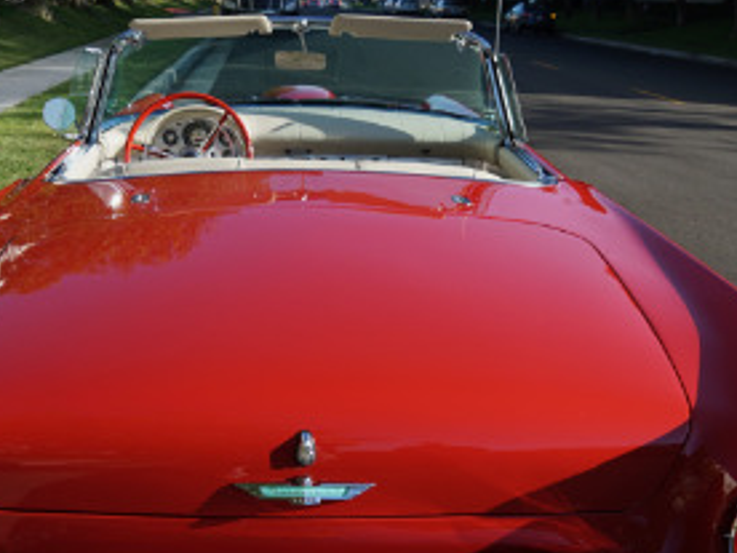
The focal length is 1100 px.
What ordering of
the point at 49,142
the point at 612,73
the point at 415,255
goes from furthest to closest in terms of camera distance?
1. the point at 612,73
2. the point at 49,142
3. the point at 415,255

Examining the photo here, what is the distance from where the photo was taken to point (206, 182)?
2.99 metres

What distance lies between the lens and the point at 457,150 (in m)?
3.88

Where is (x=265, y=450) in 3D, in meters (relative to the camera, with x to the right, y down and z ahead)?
(-0.17, 0.29, 1.84)

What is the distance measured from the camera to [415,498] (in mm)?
1881

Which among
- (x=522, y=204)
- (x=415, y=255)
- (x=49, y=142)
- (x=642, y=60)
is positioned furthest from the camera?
(x=642, y=60)

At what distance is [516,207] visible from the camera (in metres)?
2.93

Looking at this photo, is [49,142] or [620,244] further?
[49,142]

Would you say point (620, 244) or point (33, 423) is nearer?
point (33, 423)

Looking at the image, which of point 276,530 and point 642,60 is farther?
point 642,60

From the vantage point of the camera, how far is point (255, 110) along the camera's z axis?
3956 millimetres

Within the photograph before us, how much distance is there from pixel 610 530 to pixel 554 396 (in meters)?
0.26

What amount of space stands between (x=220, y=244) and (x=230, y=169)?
2.34ft

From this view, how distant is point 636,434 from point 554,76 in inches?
802

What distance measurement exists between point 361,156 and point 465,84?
66 cm

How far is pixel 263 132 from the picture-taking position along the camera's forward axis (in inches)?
154

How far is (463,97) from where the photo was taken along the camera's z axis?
4190 mm

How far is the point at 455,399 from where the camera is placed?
1919 millimetres

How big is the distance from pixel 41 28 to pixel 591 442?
27819 millimetres

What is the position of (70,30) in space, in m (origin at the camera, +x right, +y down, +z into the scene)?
(-7.75, -6.36, 28.78)

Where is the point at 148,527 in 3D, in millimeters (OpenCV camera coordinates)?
(-381, 433, 1857)

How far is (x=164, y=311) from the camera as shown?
83.5 inches

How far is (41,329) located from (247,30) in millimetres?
2157
